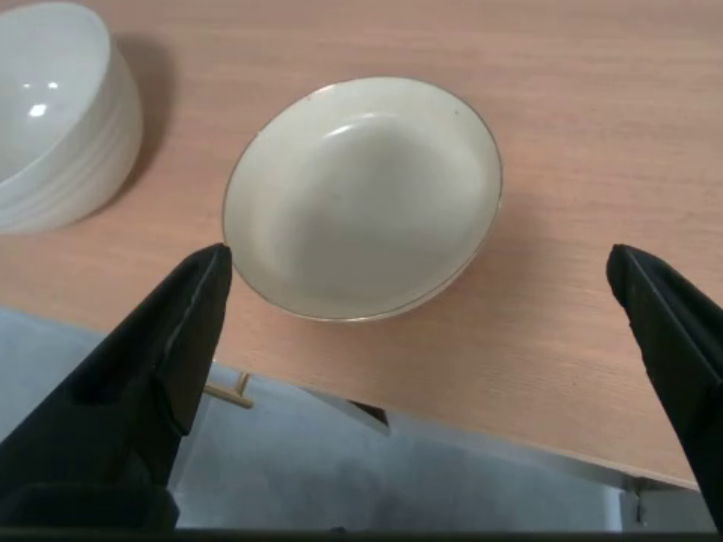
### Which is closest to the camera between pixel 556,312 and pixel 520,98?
Pixel 556,312

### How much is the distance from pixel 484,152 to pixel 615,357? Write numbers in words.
Eleven centimetres

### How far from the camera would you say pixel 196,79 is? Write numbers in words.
Thirty-one centimetres

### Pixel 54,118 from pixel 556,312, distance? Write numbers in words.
Thirty-three centimetres

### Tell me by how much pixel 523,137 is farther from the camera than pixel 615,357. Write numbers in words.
Six centimetres

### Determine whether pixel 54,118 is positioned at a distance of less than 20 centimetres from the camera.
Nope

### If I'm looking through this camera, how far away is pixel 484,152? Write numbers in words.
Twenty-three centimetres

